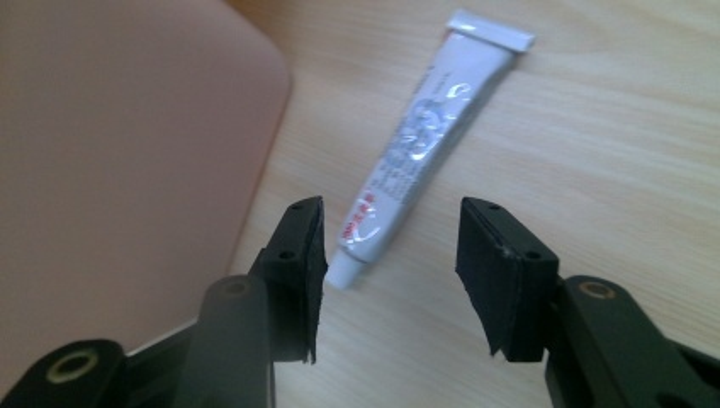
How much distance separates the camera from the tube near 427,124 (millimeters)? I'd estimate 157 mm.
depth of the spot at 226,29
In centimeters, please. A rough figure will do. The spot at 226,29 sits about 14 cm away.
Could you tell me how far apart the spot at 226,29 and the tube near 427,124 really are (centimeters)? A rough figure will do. Roughly 9 cm.
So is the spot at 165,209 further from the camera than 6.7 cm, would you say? yes
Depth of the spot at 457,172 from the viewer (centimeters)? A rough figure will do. Maybe 17 cm.
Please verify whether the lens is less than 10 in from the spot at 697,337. yes
